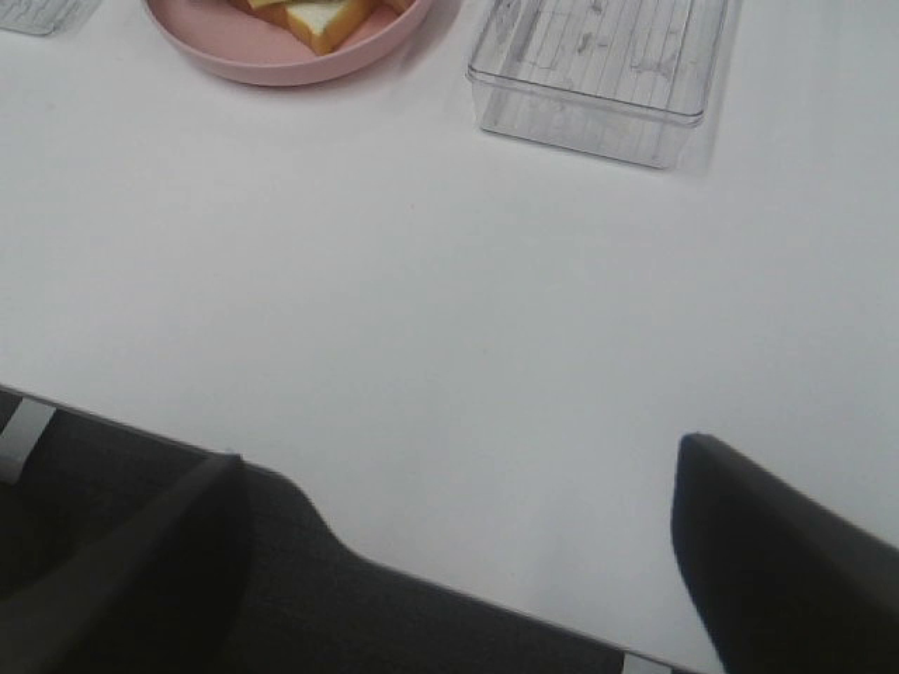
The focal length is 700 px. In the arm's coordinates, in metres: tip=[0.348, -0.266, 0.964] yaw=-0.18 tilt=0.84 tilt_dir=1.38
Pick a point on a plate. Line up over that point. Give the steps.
Plate: pixel (229, 42)
Spot straight below the gripper: (434, 607)
Gap right in the image ≈ -0.137 m
Gap up in the image ≈ 0.349 m
Image right, in the arm's axes = (cos(yaw), sin(yaw)) = (cos(-0.18), sin(-0.18)) = (0.984, -0.179)
Image up, in the arm's axes = (-sin(yaw), cos(yaw)) = (0.179, 0.984)
Move = gap right × image right + gap up × image up = -0.137 × (0.984, -0.179) + 0.349 × (0.179, 0.984) = (-0.072, 0.368) m
New position = tip + move = (0.348, -0.266) + (-0.072, 0.368) = (0.276, 0.102) m
Length of the move = √((-0.072)² + 0.368²) = 0.375 m
Lined up before the move (within 0.02 m)? 0.375 ≥ 0.02, so no
